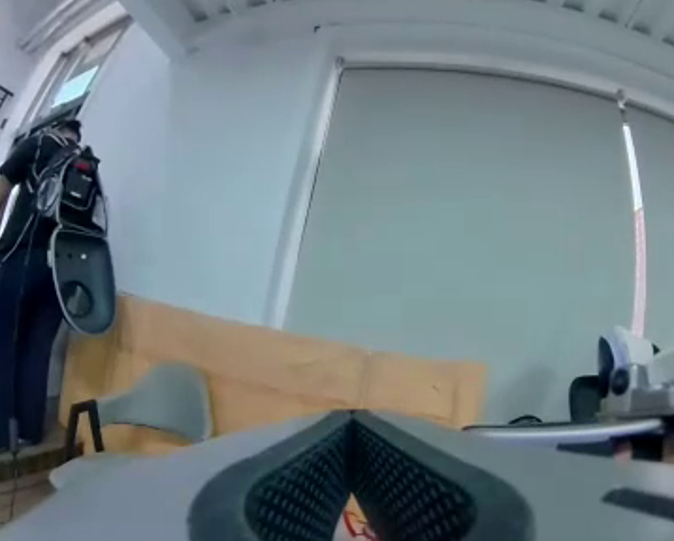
[INFO] distance from camera to the surface at (x=183, y=159): 54.3 inches
[INFO] lens-to-surface at (x=569, y=308) distance: 41.5 inches
[INFO] sensor-to-surface at (x=349, y=372) distance: 37.8 inches
[INFO] the surface at (x=187, y=21) depth from viewpoint: 58.2 inches
